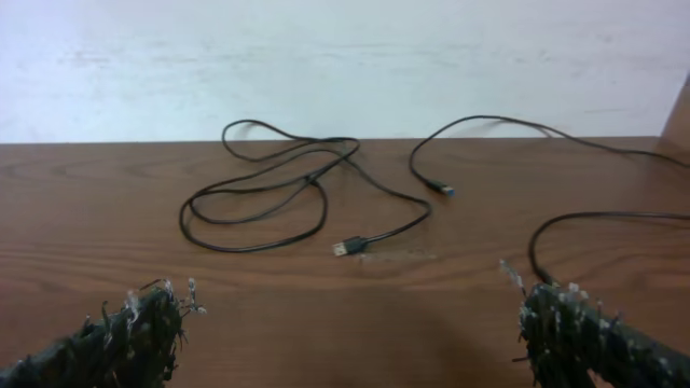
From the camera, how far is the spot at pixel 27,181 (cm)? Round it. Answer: approx. 50 cm
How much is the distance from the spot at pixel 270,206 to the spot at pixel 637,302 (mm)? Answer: approx. 382 mm
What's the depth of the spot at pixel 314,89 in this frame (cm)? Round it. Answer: approx. 57 cm
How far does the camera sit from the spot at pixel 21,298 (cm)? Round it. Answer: approx. 32 cm
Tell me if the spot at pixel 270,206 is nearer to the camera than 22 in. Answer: yes
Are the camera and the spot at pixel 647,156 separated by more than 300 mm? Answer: yes
